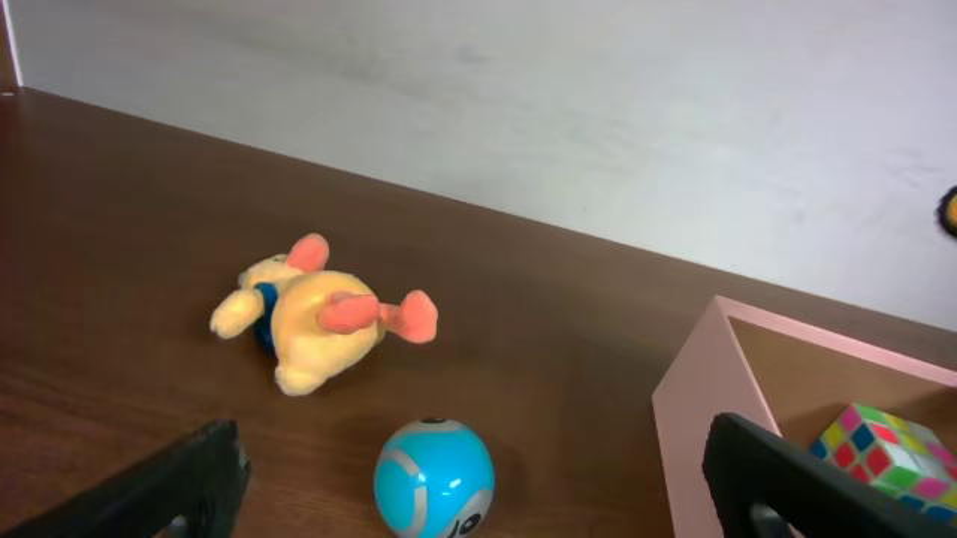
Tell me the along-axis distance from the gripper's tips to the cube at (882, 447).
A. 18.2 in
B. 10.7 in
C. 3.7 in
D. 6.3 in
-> D
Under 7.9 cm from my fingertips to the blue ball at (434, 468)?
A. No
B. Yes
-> A
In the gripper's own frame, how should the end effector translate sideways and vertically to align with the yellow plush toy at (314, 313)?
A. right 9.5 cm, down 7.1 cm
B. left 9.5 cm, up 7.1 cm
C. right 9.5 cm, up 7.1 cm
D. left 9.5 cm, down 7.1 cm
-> D
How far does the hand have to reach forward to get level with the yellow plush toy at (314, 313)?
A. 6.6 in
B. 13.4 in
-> A
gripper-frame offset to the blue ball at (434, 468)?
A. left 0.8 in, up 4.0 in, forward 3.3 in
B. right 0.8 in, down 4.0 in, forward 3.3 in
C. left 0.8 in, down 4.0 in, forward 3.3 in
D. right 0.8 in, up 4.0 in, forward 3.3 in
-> C
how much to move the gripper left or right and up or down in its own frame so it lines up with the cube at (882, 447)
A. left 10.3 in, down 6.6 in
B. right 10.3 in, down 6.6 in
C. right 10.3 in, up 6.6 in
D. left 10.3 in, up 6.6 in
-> B
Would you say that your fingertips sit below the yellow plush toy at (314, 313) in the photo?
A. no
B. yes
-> B
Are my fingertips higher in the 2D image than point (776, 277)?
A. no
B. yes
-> A
